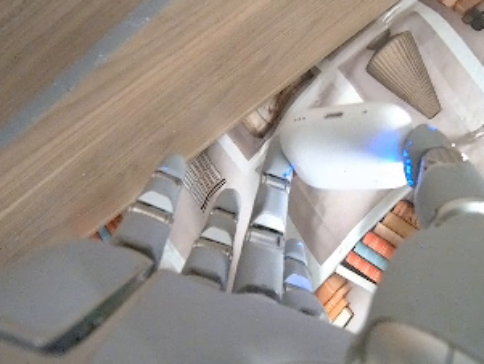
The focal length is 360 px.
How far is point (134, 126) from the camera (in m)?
0.43
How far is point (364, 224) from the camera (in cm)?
52.5
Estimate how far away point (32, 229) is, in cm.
49.8
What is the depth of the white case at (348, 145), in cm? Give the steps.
True size ~ 3.5 cm
Opposite edges: (348, 103), (348, 190)
Apparent size = 190 - 103 = 87 px
Distance from the camera = focal length * true size / apparent size = 360 * 3.5 / 87 = 14.5 cm
